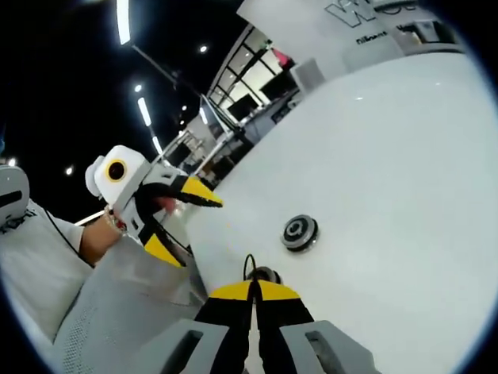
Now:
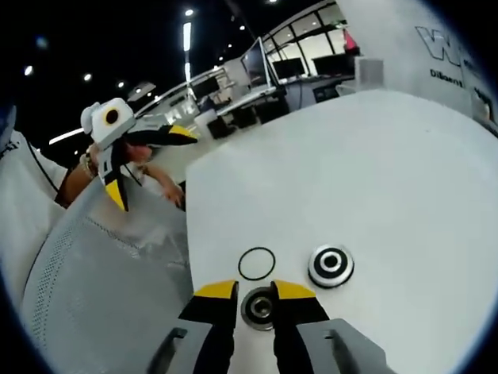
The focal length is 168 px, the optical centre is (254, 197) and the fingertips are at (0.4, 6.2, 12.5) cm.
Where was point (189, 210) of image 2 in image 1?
[195, 252]
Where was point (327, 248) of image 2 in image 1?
[291, 221]
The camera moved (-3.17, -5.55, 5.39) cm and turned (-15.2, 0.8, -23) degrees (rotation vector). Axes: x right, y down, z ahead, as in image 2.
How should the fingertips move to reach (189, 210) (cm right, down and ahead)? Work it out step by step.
In image 1: (195, 252)
Lens distortion: too large to triangulate
Estimated depth ≈ 32.1 cm
Right of the camera ≈ -13.2 cm
Down from the camera ≈ 2.5 cm
From the fingertips = (right, down, depth) − fingertips = (-13.2, 2.5, 32.1) − (0.4, 6.2, 12.5) = (-13.6, -3.7, 19.6) cm
If I closed now, would that point be between the fingertips? no
